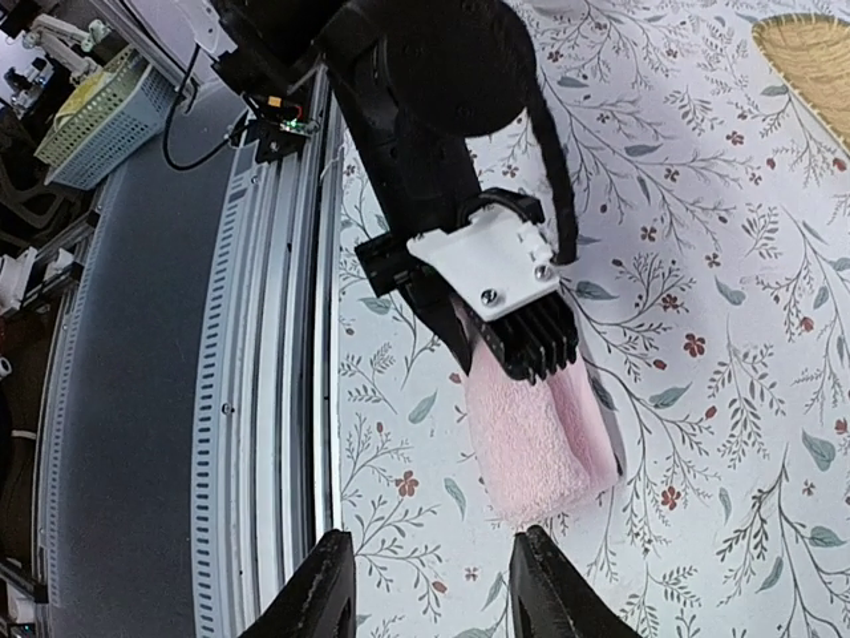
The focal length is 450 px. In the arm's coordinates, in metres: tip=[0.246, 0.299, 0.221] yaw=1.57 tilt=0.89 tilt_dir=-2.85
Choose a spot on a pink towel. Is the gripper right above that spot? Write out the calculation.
Pink towel: at (541, 441)
Going straight down, the gripper lands at: (532, 513)
Error right in the image ~ 0.008 m
Error up in the image ~ 0.042 m
Image right, in the arm's axes = (cos(yaw), sin(yaw)) = (cos(1.57), sin(1.57)) = (0.001, 1.000)
Image up, in the arm's axes = (-sin(yaw), cos(yaw)) = (-1.000, 0.001)
Move = error right * image right + error up * image up = 0.008 * (0.001, 1.000) + 0.042 * (-1.000, 0.001) = (-0.042, 0.008) m
Target = tip + move = (0.246, 0.299) + (-0.042, 0.008) = (0.204, 0.307) m
Length of the move = sqrt((-0.042)**2 + 0.008**2) = 0.043 m
Lined up (within 0.02 m)? 0.043 >= 0.02, so no
